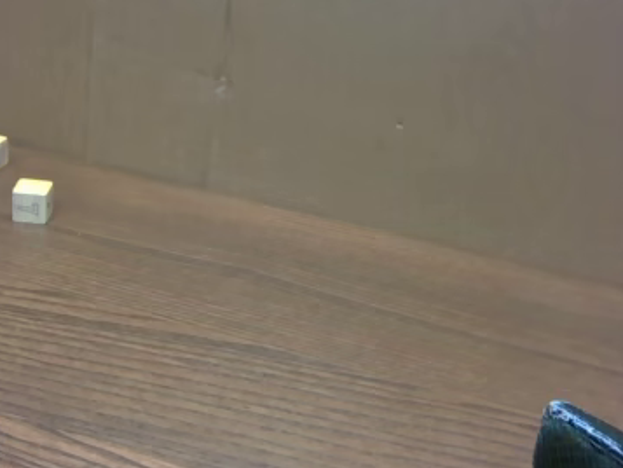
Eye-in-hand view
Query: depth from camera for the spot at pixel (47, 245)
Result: about 463 mm
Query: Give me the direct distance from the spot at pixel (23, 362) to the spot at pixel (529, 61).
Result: about 501 mm
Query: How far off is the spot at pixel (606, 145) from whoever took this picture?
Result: about 573 mm
